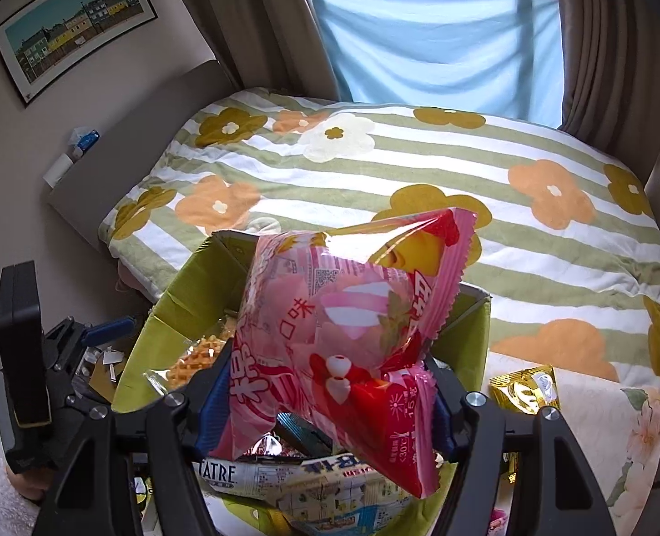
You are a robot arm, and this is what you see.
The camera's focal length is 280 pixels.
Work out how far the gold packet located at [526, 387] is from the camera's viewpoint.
22.5 cm.
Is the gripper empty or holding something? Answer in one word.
Holding
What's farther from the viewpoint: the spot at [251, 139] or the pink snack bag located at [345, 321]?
The spot at [251, 139].
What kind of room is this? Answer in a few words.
A bedroom
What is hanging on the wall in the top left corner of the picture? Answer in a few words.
A framed picture of colourful houses
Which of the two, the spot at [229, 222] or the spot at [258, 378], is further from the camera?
The spot at [229, 222].
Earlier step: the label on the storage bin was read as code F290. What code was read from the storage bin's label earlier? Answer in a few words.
F290
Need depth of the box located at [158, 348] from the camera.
26.2 cm.
